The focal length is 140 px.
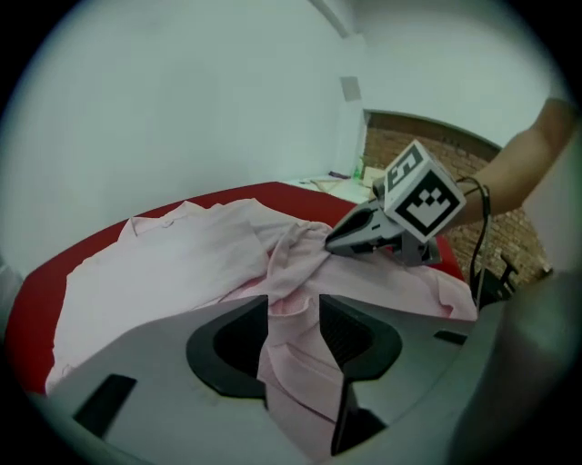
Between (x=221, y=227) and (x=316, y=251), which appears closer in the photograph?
(x=316, y=251)

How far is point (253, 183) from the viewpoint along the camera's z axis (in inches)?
24.62

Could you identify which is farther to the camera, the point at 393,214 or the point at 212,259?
the point at 212,259

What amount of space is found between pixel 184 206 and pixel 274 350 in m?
0.390

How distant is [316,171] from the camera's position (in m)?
0.980

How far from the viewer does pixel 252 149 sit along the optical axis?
553 mm

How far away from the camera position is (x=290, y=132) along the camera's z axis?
665 millimetres

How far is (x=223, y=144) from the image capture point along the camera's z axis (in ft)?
1.479

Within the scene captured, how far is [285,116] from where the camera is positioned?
1.958 feet

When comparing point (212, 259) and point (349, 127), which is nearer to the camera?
point (212, 259)

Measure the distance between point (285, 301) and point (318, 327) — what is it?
45 mm

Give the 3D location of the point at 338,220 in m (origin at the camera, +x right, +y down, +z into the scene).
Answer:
(0.117, -0.024, 0.346)

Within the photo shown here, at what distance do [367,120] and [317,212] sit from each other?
135.7 centimetres

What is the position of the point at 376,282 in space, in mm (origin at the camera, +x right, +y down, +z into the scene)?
(114, 74, 167)

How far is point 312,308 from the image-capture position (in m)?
0.136

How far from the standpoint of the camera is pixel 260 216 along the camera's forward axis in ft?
1.029

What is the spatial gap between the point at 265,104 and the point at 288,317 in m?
0.767

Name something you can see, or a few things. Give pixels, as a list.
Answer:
- shirt (295,363)
